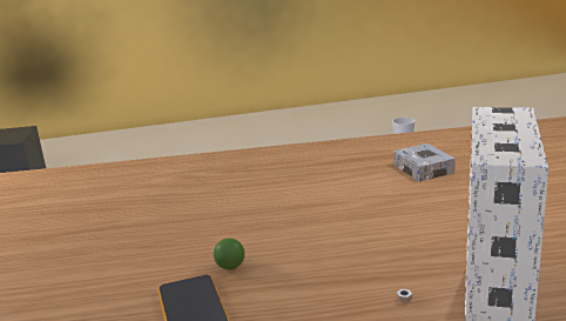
The straight-line distance between the box at (504, 232) and the phone at (195, 316) is thirty-seven centimetres.
Seen from the camera, the phone at (195, 316) lies at a depth of seventy-eight centimetres.
The estimated distance from the ball at (229, 253) to pixel (518, 262) is thirty-eight centimetres.
